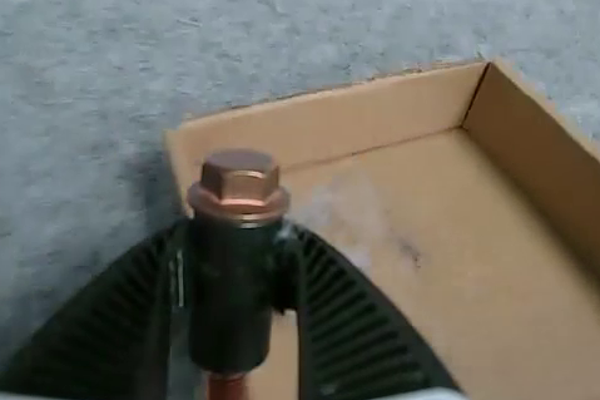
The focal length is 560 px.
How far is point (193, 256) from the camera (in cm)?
11.5
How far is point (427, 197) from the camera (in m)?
0.26
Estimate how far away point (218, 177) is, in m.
0.11
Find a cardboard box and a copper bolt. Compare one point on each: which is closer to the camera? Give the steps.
Cardboard box: at (500, 231), depth ≈ 24.3 cm
Copper bolt: at (239, 188), depth ≈ 11.1 cm
Comparison: 11.1 < 24.3
Closer to the camera: copper bolt
